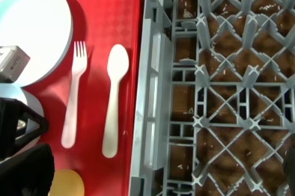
1. What's the lateral misalignment of the rack located at x=156, y=82 relative to the jaws in cm?
1.5 centimetres left.
2. What is the forward (approach-axis) distance from the jaw tips to the rack located at x=156, y=82 in cm?
Approx. 16.7 centimetres.
